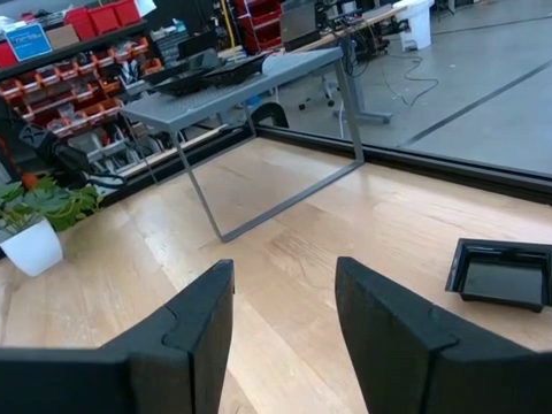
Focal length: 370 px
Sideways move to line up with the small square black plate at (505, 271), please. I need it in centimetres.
right by 17.7
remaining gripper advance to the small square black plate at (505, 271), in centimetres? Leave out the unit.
13.8
